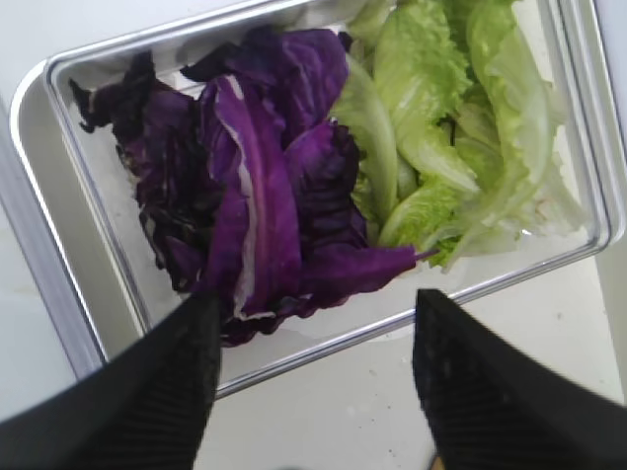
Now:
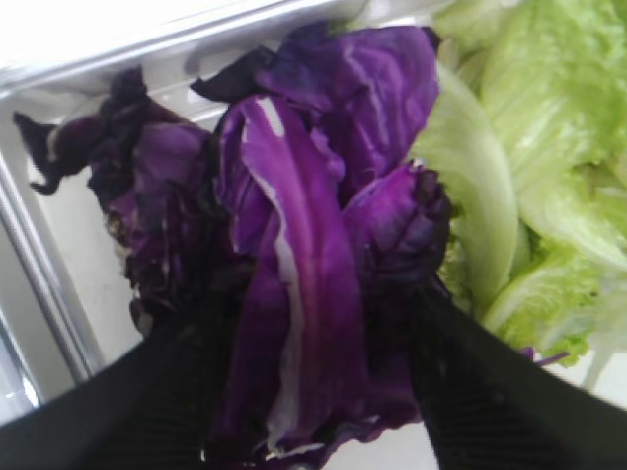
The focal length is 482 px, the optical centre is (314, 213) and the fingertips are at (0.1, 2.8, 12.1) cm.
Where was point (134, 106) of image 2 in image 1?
[145, 76]
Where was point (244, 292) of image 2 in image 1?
[217, 208]
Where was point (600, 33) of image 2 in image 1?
[435, 31]
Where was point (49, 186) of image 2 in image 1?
[89, 128]
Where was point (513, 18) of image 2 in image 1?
[386, 23]
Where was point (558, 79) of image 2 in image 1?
[417, 62]
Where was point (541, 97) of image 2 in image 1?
[408, 74]
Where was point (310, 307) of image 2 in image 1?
[261, 211]
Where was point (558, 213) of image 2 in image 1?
[427, 154]
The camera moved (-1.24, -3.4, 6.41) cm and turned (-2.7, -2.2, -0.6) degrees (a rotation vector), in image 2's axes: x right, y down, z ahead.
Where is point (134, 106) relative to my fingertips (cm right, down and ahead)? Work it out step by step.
Same point in image 1: (145, 76)
Lens distortion: small
Corrected for the turn = (145, 76) rotated by (2.7, 2.2, 0.6) degrees = (165, 51)
Disparity in y = 51 − 106 = -55 px
Pixels from centre = 51 − 213 = -162 px
Depth = (focal length × move down − pixels from centre × move ahead) / disparity = (482 × (-3.4) − (-162) × 6.41) / (-55) = (-1638.8 − (-1038.42)) / (-55) = -600.38 / (-55) = 10.9 cm
Right of the camera = (x − centre x) × depth / focal length = (134 − 314) × 10.9 / 482 = -4.1 cm
Down from the camera = (y − centre y) × depth / focal length = (106 − 213) × 10.9 / 482 = -2.4 cm
From the fingertips = (right, down, depth) − fingertips = (-4.1, -2.4, 10.9) − (0.1, 2.8, 12.1) = (-4.2, -5.2, -1.2) cm
Would closing now pinch that exact spot? no
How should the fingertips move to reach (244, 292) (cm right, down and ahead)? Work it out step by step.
Same point in image 1: (217, 208)
Lens distortion: small
Corrected for the turn = (217, 208) rotated by (2.7, 2.2, 0.6) degrees = (236, 184)
Disparity in y = 184 − 292 = -108 px
Pixels from centre = 184 − 213 = -29 px
Depth = (focal length × move down − pixels from centre × move ahead) / disparity = (482 × (-3.4) − (-29) × 6.41) / (-108) = (-1638.8 − (-185.89)) / (-108) = -1452.91 / (-108) = 13.5 cm
Right of the camera = (x − centre x) × depth / focal length = (244 − 314) × 13.5 / 482 = -2.0 cm
Down from the camera = (y − centre y) × depth / focal length = (292 − 213) × 13.5 / 482 = 2.2 cm
From the fingertips = (right, down, depth) − fingertips = (-2.0, 2.2, 13.5) − (0.1, 2.8, 12.1) = (-2.1, -0.6, 1.4) cm
Would closing now pinch that exact spot? maybe
